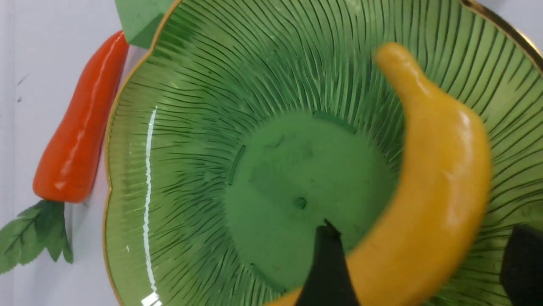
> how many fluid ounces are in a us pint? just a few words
16 us fluid ounces
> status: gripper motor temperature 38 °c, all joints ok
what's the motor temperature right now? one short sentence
the gripper motor is at 38 °c.
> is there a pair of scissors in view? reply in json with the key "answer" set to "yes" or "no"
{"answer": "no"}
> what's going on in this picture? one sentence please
a yellow banana sits over a green ribbed dish with a gold rim, with a red-orange carrot-shaped item with green leaves beside it on a white surface.
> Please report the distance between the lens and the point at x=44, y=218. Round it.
0.32 m
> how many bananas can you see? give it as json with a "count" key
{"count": 1}
